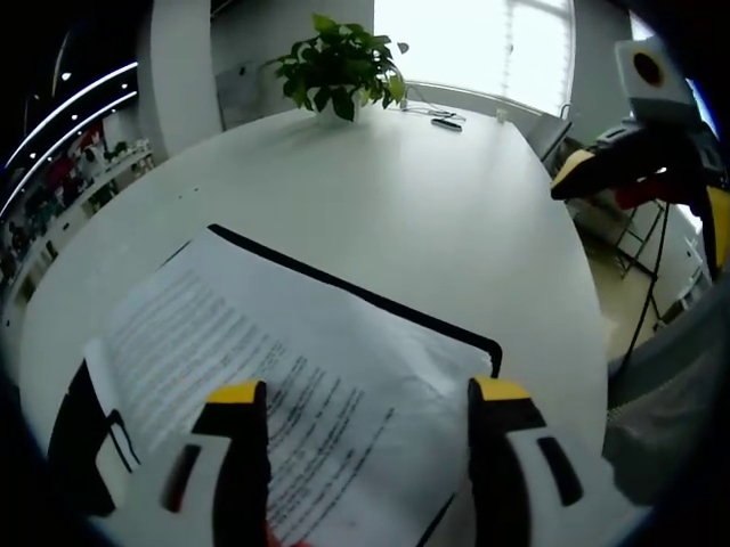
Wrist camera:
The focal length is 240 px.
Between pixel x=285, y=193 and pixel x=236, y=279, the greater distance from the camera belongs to pixel x=285, y=193.
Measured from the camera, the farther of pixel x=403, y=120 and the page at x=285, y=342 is pixel x=403, y=120.
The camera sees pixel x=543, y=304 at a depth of 16.4 cm.
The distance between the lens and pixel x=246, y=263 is 18.8 cm.
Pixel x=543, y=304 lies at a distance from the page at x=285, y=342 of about 20.3 cm.
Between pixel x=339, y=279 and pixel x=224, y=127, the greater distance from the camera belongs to pixel x=224, y=127.
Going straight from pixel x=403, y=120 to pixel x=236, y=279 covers 76.5 cm.
